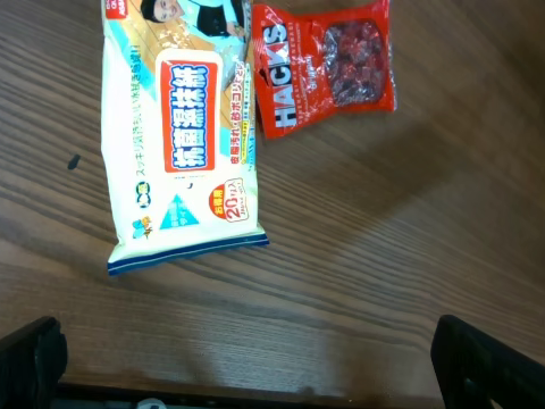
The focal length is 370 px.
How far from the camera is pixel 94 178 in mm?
277

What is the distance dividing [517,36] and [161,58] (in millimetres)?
508

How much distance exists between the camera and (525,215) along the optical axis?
579 millimetres

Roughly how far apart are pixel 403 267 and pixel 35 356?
43.7cm

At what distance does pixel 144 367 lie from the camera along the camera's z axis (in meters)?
0.312

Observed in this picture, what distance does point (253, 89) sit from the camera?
0.982ft

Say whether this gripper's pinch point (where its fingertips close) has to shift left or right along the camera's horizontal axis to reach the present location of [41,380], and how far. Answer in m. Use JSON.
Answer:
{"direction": "left", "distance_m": 0.047}

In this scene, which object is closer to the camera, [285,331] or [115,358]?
[115,358]

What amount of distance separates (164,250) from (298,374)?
0.216 m

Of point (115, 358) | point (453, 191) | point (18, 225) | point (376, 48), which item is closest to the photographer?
point (18, 225)

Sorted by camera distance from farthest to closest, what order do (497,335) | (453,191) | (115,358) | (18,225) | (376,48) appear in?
(497,335), (453,191), (376,48), (115,358), (18,225)

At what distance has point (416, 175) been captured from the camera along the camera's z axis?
453 mm

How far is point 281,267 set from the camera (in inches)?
14.61

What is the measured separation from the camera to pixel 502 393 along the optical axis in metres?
0.073

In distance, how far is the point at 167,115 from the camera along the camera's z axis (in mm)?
268

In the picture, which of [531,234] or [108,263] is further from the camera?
[531,234]

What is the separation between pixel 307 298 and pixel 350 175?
0.454 feet

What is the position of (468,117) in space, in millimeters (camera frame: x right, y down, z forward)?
(251, -112, 489)

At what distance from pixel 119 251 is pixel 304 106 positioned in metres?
0.202

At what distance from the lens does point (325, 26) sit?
1.102 feet

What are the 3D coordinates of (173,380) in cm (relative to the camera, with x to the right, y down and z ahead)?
(-9.0, 15.9, 32.7)

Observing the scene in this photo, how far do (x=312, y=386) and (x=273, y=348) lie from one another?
7.7 cm

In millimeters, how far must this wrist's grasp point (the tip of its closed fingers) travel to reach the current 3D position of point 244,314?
272

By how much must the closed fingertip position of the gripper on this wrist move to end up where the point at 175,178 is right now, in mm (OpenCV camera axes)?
(-68, -54, 184)

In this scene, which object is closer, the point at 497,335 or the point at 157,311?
the point at 157,311

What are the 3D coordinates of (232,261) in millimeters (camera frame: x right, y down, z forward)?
(-38, 54, 344)

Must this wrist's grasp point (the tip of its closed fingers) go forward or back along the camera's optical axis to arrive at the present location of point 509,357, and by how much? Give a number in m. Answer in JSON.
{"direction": "back", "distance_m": 0.022}
